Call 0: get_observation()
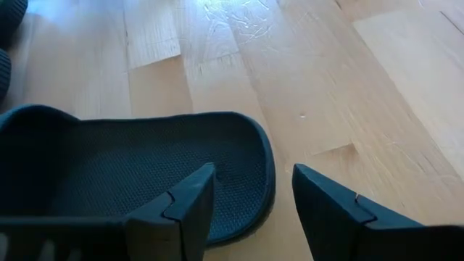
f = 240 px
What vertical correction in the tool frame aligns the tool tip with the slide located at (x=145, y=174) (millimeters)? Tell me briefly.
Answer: It's 15 mm down.
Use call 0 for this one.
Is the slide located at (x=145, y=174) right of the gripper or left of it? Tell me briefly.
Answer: I'd say left.
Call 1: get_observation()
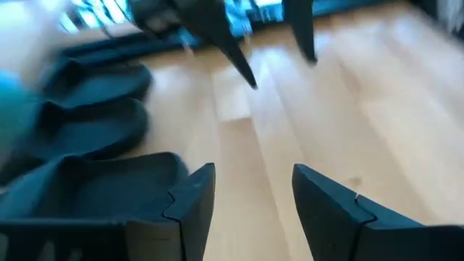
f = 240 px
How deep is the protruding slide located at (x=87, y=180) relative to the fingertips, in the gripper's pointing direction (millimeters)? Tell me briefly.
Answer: Close to 127 mm.
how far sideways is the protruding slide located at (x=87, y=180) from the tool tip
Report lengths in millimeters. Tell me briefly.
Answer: It's 173 mm left.
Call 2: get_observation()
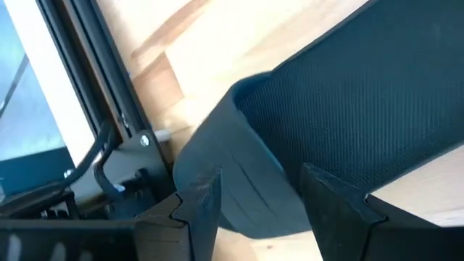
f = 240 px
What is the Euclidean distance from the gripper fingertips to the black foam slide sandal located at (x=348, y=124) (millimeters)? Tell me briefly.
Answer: I estimate 50 mm.
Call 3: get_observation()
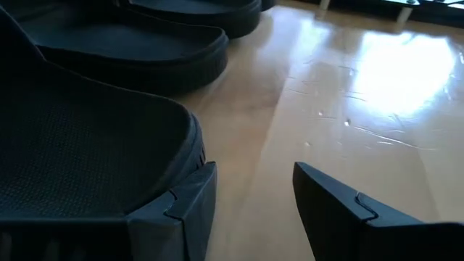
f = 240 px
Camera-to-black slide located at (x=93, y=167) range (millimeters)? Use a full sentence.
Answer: The camera is 105 mm from the black slide located at (x=93, y=167).
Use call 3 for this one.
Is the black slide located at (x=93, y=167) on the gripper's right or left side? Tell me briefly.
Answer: Left, no doubt.
